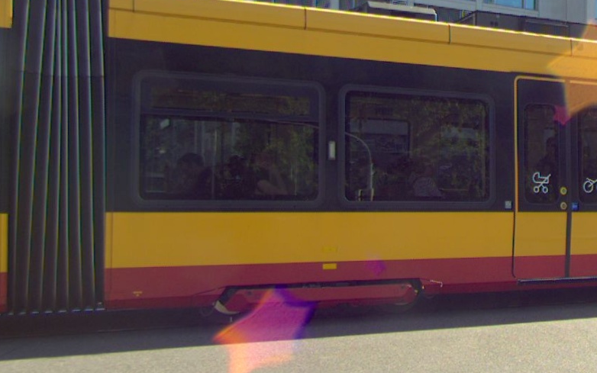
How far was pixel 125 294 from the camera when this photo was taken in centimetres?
787

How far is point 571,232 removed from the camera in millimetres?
8803

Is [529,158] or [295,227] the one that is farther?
[529,158]

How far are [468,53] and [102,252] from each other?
14.3ft

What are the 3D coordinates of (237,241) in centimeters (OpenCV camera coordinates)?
(-57, 53, 782)

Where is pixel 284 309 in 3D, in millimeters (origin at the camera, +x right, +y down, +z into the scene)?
(-126, 1287, 8447)

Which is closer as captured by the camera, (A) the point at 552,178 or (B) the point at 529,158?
(A) the point at 552,178

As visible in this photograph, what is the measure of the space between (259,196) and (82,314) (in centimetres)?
231

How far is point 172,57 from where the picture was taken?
782cm

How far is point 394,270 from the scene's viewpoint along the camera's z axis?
831 cm

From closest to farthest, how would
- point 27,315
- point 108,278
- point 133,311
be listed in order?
point 108,278 → point 133,311 → point 27,315

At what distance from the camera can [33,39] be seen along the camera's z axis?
7.54 m

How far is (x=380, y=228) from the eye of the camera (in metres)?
8.23

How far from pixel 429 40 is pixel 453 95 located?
659mm

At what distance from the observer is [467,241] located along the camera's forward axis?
333 inches

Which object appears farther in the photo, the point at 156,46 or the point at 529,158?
the point at 529,158

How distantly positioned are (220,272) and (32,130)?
212 cm

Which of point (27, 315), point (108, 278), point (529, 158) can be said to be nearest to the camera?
point (108, 278)

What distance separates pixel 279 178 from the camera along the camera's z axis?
9670mm

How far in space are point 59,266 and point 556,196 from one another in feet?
17.6

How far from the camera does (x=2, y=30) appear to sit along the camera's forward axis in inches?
295

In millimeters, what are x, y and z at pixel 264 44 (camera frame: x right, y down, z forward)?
(-317, -1404, 7989)

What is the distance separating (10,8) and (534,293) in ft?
22.1
